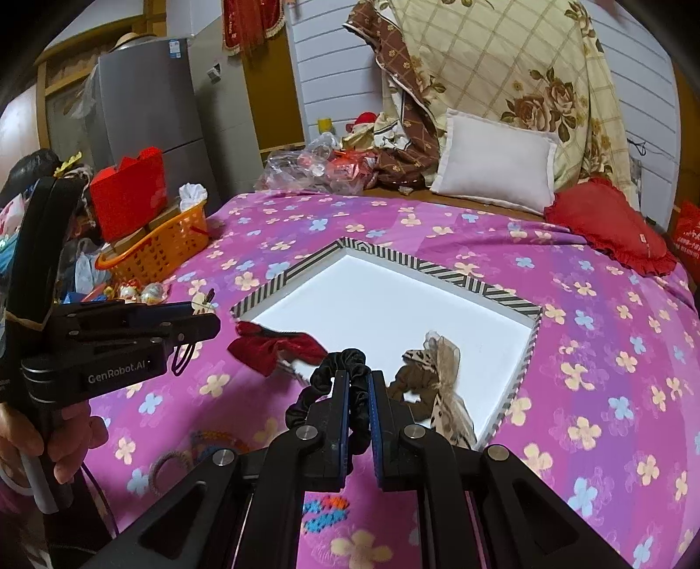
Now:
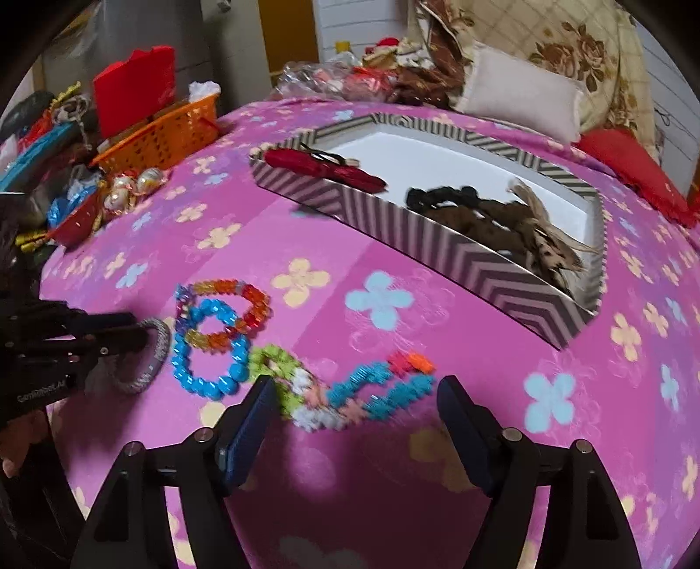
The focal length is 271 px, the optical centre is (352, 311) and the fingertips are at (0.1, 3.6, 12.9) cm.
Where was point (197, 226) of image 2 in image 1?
[197, 369]
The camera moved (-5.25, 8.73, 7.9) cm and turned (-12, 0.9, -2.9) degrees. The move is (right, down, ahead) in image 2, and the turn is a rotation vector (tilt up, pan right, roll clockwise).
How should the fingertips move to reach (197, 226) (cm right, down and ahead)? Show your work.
Match in image 1: (197, 369)
Lens distortion: too large to triangulate
Depth by eye ≈ 23.5 cm
Right of the camera ≈ -16.0 cm
Down from the camera ≈ -8.7 cm
From the fingertips = (right, down, depth) − fingertips = (-16.0, -8.7, 23.5) − (0.1, 3.6, 12.9) = (-16.1, -12.3, 10.6) cm
Would closing now pinch that exact spot? no
